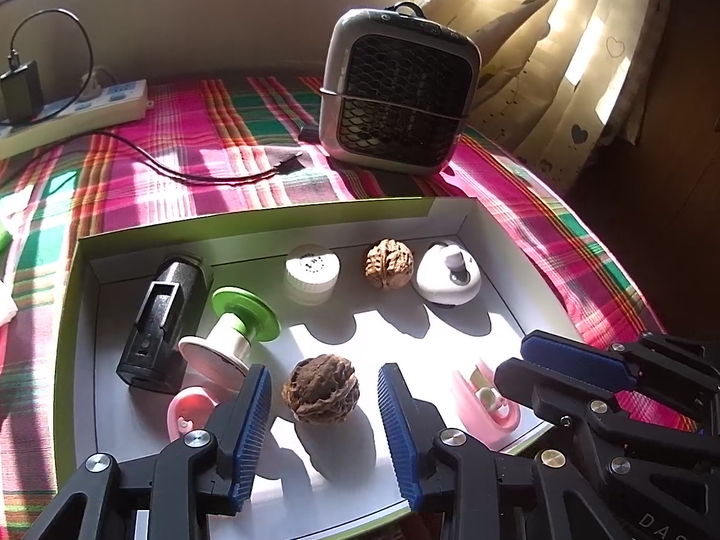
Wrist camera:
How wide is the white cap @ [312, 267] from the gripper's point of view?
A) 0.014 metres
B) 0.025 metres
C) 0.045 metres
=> B
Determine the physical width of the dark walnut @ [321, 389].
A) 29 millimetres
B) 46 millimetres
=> A
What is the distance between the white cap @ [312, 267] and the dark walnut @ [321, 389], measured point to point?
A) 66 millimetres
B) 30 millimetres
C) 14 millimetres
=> A
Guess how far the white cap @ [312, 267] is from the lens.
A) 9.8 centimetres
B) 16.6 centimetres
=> B
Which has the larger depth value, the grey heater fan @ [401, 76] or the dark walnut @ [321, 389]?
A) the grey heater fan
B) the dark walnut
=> A
